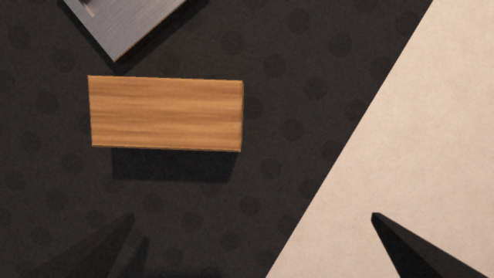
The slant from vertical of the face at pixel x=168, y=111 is 90°.
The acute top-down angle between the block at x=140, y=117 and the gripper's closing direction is 2°.
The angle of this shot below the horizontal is 81°.
